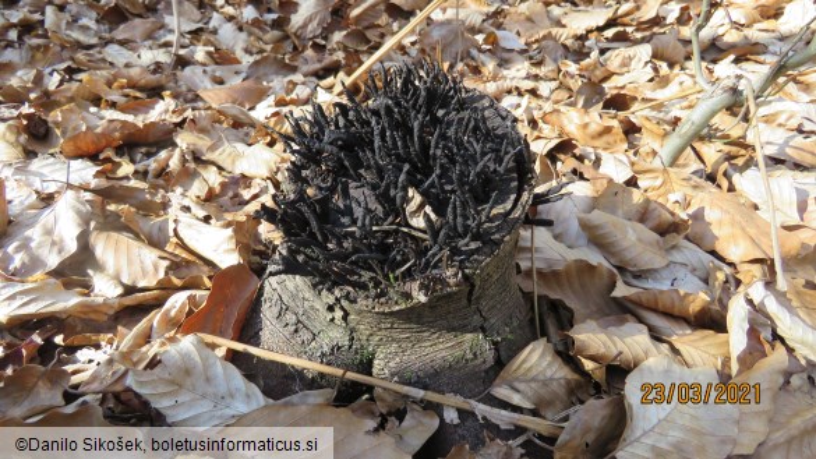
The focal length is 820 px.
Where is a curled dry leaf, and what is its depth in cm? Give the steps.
Position in the image: (335, 417)
Edges: (240, 417), (410, 455)
Size in pixels = √((410 - 240)² + (455 - 417)²) = 174 px
Real size ≈ 9.1 cm
Depth = focal length × real size / size in pixels = 820 × 9.1 / 174 = 42.9 cm
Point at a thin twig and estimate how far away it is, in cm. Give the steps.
Position in the image: (391, 387)
Edges: (195, 334), (561, 429)
Size in pixels = √((561 - 195)² + (429 - 334)²) = 378 px
Real size ≈ 20.7 cm
Depth = focal length × real size / size in pixels = 820 × 20.7 / 378 = 44.9 cm
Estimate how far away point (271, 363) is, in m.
0.477
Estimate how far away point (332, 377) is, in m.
0.458
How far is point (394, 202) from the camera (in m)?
0.425
